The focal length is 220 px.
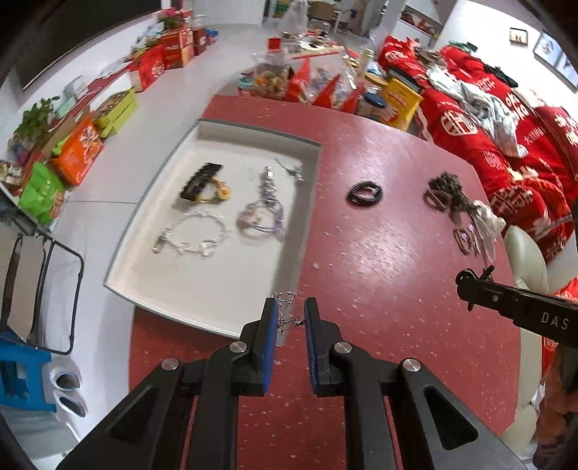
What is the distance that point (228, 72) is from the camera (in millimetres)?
1476

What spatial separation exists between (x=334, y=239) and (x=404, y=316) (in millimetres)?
143

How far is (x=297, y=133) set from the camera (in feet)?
1.223

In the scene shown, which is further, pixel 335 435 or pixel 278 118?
pixel 278 118

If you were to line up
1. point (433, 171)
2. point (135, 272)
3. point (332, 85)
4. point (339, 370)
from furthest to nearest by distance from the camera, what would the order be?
point (332, 85) > point (433, 171) > point (135, 272) > point (339, 370)

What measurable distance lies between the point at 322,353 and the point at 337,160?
34.5 centimetres

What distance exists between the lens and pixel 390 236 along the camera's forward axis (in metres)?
0.311

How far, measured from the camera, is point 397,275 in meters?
0.285

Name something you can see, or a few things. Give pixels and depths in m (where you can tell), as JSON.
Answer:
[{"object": "white tray", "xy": [202, 286], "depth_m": 0.234}, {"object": "purple bracelet", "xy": [260, 217]}, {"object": "silver bracelet", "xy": [192, 235]}, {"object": "black hair clip", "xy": [201, 181], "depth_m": 0.271}, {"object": "thin silver chain", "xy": [286, 324]}]

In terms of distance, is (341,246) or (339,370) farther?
(341,246)

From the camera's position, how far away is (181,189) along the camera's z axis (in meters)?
0.279

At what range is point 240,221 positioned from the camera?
273 millimetres

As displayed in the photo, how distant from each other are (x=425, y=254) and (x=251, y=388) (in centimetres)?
33.7

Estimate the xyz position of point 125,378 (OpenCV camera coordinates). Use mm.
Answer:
(-626, 495, 553)

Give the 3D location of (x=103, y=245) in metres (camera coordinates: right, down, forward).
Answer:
(-0.838, -0.006, 0.736)

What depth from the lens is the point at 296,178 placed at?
0.318 metres

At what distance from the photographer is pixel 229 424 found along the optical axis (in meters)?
0.045

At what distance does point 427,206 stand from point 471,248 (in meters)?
0.132
